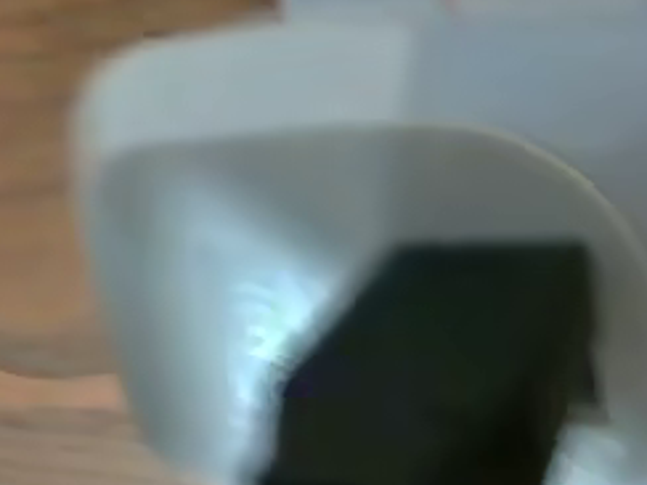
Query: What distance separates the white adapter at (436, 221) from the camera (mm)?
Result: 67 mm
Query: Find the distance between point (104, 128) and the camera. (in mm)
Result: 80 mm
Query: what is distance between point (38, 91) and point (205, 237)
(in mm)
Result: 90 mm
